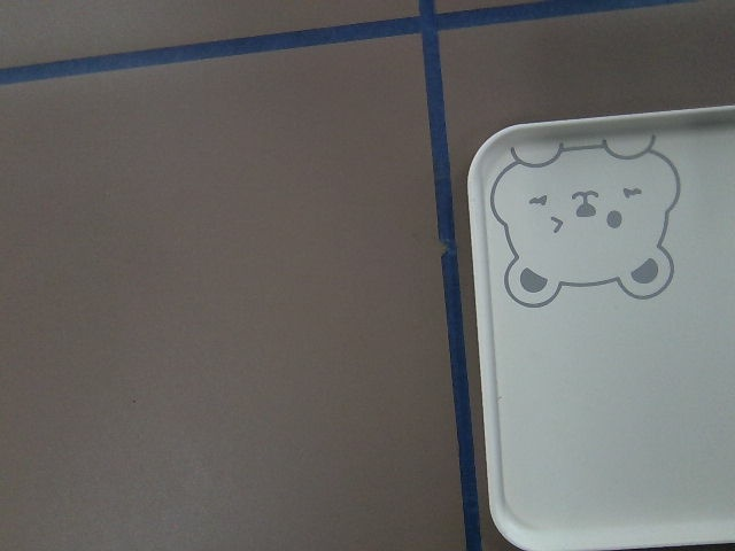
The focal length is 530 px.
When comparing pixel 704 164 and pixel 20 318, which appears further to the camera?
pixel 20 318

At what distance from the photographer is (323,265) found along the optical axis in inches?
13.12

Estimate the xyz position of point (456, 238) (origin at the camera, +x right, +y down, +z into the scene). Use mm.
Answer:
(54, -25, 327)

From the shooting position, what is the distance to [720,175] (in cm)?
31.3

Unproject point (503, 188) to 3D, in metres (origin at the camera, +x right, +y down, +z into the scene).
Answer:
(0.081, -0.054, 0.320)

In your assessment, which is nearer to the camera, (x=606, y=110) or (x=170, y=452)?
(x=606, y=110)

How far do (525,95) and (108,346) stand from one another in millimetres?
304

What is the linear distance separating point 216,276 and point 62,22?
0.599 feet

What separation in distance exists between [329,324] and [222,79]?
164mm

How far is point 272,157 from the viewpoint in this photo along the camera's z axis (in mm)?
329

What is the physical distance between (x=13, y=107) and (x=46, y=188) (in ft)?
0.18

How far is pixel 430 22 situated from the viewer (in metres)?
0.32

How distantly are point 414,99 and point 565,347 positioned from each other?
0.579ft

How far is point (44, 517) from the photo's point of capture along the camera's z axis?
0.36 metres

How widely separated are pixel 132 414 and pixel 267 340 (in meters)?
0.10

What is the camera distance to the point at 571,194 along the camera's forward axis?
31.8cm

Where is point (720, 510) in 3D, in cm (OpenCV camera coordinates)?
(22.1, 14.5, 33.2)

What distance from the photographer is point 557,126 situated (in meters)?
0.31

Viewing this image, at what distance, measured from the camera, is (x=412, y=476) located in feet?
1.12

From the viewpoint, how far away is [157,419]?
1.139 ft
